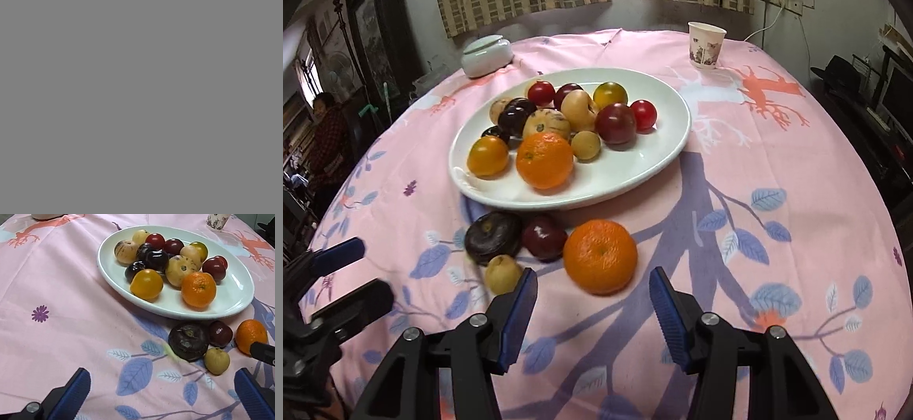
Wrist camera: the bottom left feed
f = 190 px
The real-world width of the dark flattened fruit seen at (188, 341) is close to 4cm.
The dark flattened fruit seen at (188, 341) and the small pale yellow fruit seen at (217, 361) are 4cm apart.
